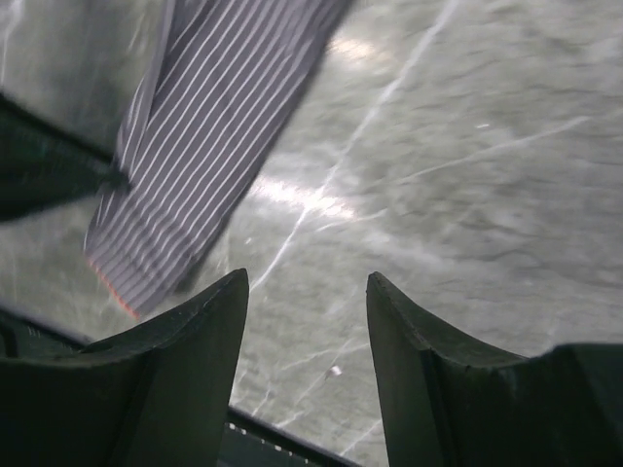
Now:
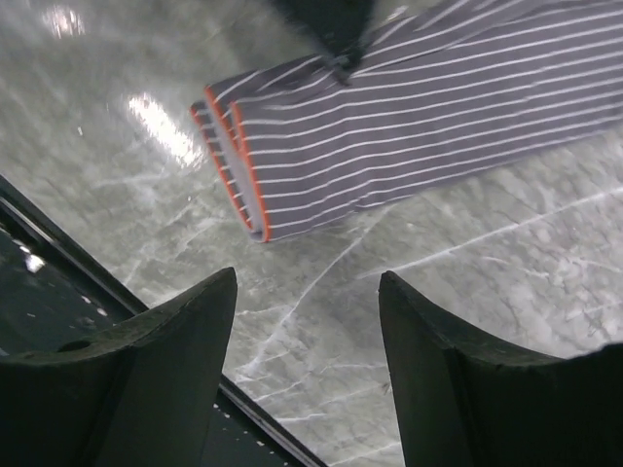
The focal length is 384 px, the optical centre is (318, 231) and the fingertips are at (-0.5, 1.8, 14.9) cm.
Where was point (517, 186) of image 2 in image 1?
[296, 159]
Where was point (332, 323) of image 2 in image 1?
[255, 337]
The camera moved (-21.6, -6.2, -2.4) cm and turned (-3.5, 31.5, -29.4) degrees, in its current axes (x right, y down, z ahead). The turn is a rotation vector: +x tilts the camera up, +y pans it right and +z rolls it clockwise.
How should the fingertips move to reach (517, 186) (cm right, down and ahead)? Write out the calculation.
Match in image 1: (296, 159)
Lens distortion: small
Corrected for the turn = (296, 159) rotated by (3.5, -31.5, 29.4) degrees = (119, 57)
Parallax in x = 119 - 517 = -398 px
Pixels from centre = 119 - 318 = -199 px
Depth = (focal length * move right - pixels from centre * move ahead) / parallax = (384 * (-21.6) - (-199) * (-2.4)) / (-398) = (-8294.4 - 477.6) / (-398) = -8772 / (-398) = 22.0 cm
Right of the camera = (x - centre x) * depth / focal length = (517 - 318) * 22.0 / 384 = 11.4 cm
Down from the camera = (y - centre y) * depth / focal length = (186 - 231) * 22.0 / 384 = -2.6 cm
Offset = (right, down, depth) - fingertips = (11.4, -2.6, 22.0) - (-0.5, 1.8, 14.9) = (11.9, -4.4, 7.1) cm
Between the fingers? no
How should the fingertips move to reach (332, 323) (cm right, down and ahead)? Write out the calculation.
Match in image 1: (255, 337)
Lens distortion: small
Corrected for the turn = (255, 337) rotated by (3.5, -31.5, 29.4) degrees = (-60, 219)
Parallax in x = -60 - 332 = -392 px
Pixels from centre = -60 - 318 = -378 px
Depth = (focal length * move right - pixels from centre * move ahead) / parallax = (384 * (-21.6) - (-378) * (-2.4)) / (-392) = (-8294.4 - 907.2) / (-392) = -9201.6 / (-392) = 23.5 cm
Right of the camera = (x - centre x) * depth / focal length = (332 - 318) * 23.5 / 384 = 0.9 cm
Down from the camera = (y - centre y) * depth / focal length = (323 - 231) * 23.5 / 384 = 5.6 cm
Offset = (right, down, depth) - fingertips = (0.9, 5.6, 23.5) - (-0.5, 1.8, 14.9) = (1.4, 3.8, 8.6) cm
Between the fingers? no
